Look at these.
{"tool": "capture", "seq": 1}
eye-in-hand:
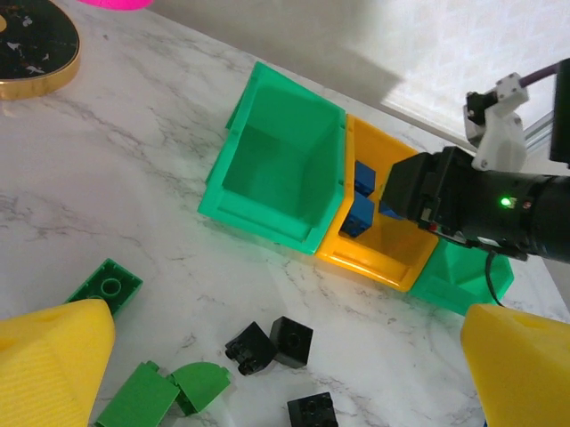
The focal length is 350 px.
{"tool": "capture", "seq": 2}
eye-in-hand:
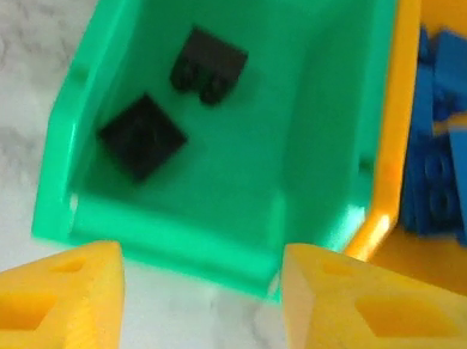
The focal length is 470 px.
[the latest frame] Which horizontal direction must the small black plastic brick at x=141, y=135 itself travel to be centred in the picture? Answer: right
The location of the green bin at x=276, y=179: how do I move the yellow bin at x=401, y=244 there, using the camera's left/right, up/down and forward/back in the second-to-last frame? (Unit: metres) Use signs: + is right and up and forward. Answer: [-0.144, 0.075, 0.011]
